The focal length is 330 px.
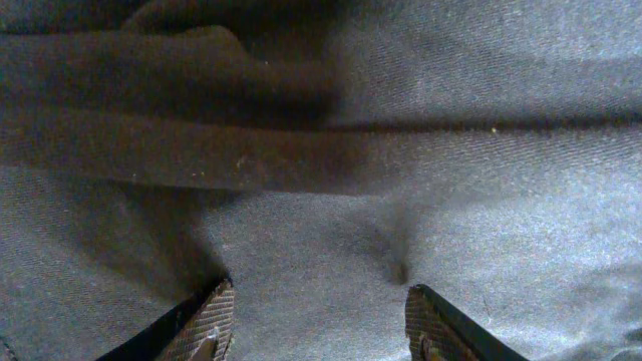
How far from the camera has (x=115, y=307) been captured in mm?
95

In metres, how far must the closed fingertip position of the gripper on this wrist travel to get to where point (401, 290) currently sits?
0.029

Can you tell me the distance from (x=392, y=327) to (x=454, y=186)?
55 millimetres

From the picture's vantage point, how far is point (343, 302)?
0.104 m

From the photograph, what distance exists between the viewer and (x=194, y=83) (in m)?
0.072

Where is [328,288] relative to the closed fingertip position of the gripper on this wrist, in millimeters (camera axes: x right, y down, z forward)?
(3, 0, 6)

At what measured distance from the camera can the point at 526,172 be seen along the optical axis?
3.39 inches

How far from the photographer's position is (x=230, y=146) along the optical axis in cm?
7.9

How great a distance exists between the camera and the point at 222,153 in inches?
3.13

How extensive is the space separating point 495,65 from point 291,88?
50 millimetres

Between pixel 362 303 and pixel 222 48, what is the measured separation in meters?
0.084

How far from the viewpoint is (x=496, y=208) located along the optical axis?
0.093 meters

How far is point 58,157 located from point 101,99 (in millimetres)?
17

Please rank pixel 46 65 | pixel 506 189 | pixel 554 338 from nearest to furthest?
pixel 46 65
pixel 506 189
pixel 554 338

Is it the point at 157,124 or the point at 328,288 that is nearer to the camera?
the point at 157,124

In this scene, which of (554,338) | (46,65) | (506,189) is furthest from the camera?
(554,338)

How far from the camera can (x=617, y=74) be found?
82 millimetres

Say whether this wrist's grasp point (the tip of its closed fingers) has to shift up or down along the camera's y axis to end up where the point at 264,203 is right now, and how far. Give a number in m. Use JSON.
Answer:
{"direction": "up", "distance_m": 0.028}

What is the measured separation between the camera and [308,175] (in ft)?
0.275

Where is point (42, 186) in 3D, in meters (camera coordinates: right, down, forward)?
(-0.069, 0.001, 0.079)

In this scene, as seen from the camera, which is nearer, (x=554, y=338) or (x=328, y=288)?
(x=328, y=288)

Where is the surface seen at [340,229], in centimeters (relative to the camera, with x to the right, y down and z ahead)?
(0.5, 1.4, 9.4)

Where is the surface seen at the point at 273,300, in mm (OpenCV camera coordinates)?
(-15, 37, 100)

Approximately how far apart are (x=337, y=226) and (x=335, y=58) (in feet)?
0.148

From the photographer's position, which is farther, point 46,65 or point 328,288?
point 328,288

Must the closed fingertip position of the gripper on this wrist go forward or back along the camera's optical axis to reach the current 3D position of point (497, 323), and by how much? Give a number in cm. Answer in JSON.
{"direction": "forward", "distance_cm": 2.3}
